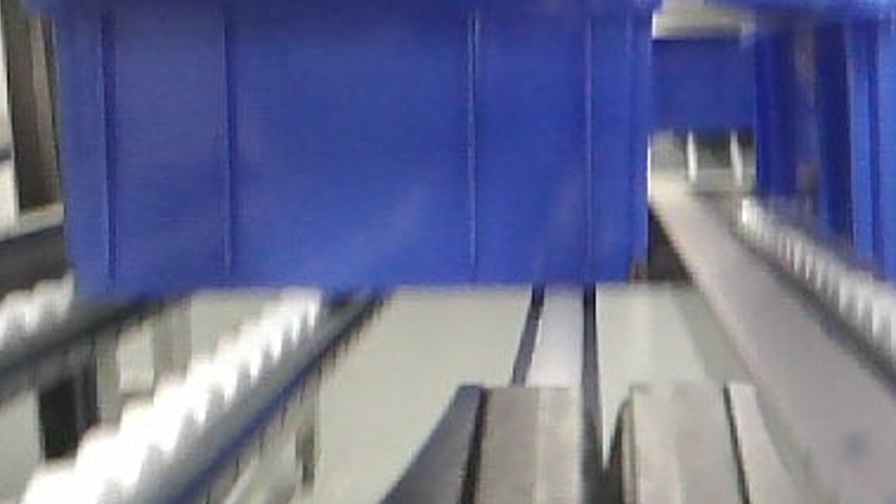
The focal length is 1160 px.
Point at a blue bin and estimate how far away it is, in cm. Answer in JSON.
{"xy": [407, 126], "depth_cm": 61.5}
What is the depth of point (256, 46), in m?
0.61
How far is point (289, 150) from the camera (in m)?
0.62
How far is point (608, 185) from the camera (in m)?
0.62
